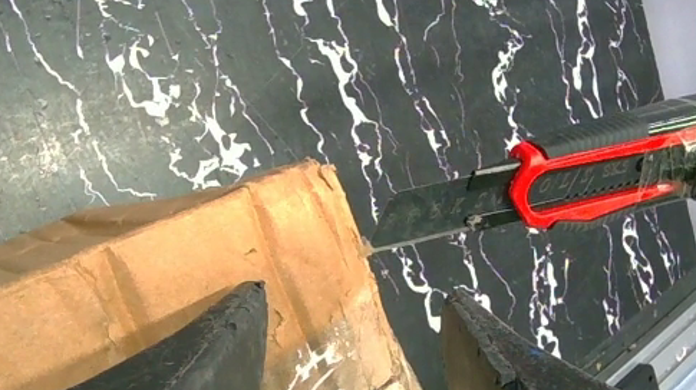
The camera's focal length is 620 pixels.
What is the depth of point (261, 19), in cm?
38.9
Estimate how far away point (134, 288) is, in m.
0.140
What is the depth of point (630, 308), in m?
0.618
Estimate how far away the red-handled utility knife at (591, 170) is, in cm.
20.0
